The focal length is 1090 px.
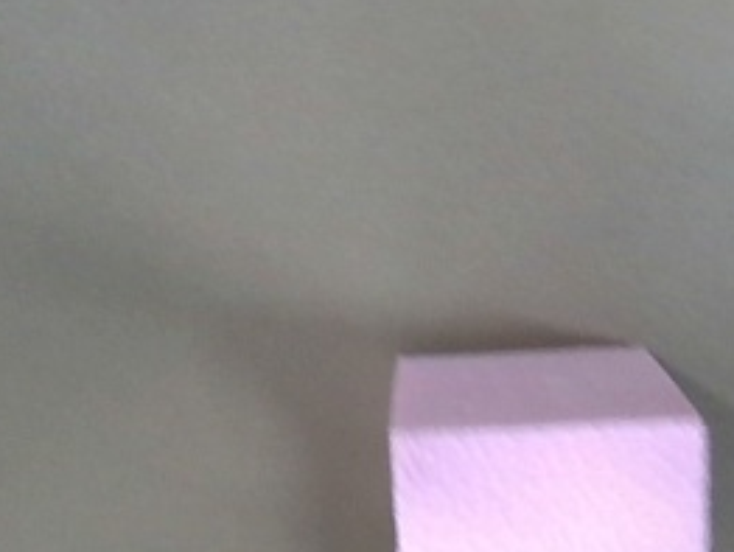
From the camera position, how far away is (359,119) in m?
0.261

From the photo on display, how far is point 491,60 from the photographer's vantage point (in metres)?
0.257

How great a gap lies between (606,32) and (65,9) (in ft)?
0.428

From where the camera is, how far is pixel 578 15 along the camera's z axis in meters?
0.254

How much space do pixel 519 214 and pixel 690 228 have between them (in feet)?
0.136

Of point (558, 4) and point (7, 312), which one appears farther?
point (7, 312)

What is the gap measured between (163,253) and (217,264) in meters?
0.013

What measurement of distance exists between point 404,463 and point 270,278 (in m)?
0.078

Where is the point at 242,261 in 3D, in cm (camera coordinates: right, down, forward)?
(-3.0, -0.4, 26.9)

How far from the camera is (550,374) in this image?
0.795 ft

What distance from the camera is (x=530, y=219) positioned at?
0.262 meters

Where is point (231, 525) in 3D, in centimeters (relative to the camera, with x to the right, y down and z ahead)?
(-3.4, 6.3, 28.0)

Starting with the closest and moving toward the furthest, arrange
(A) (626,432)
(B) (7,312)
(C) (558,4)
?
(A) (626,432)
(C) (558,4)
(B) (7,312)

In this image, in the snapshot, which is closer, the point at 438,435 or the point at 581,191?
the point at 438,435

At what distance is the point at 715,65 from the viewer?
9.99 inches

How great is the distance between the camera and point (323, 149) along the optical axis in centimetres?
26.3

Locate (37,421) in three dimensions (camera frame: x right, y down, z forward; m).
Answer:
(-0.083, 0.036, 0.279)

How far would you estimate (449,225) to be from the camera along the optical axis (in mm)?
264

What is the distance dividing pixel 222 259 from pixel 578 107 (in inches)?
3.70

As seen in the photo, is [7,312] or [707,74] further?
[7,312]

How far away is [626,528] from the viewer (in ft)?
0.672

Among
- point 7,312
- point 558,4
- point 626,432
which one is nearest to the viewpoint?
point 626,432
